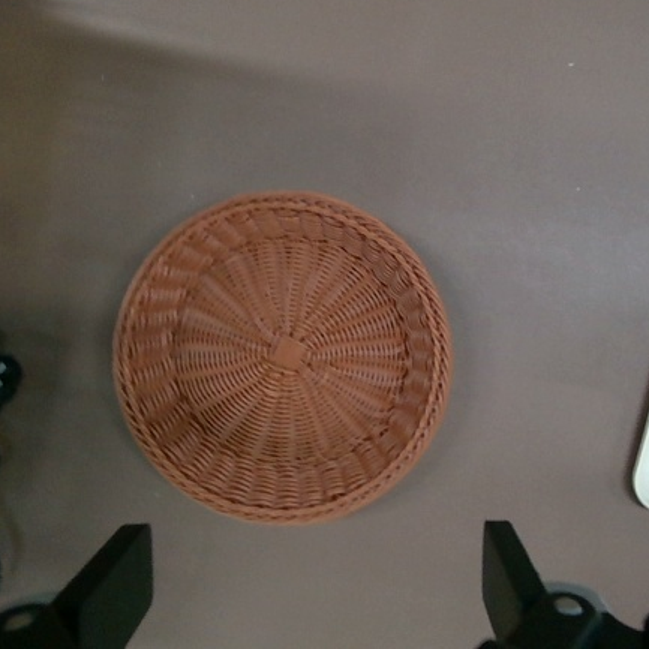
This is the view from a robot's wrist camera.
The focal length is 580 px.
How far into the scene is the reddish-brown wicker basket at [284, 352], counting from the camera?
about 54.4 centimeters
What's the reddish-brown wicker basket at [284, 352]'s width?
about 29.1 centimeters
